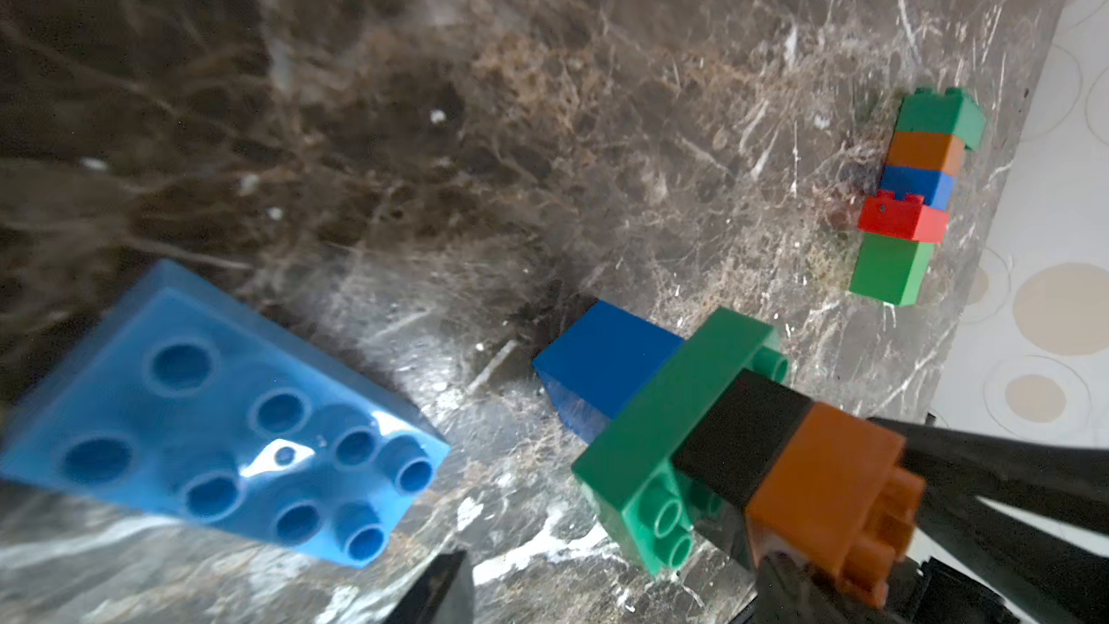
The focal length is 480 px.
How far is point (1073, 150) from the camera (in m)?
0.558
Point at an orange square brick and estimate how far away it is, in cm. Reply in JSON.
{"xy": [835, 501], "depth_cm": 9.3}
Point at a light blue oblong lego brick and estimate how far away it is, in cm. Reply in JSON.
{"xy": [194, 417], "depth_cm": 8.0}
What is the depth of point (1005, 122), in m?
0.473
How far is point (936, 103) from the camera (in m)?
0.276
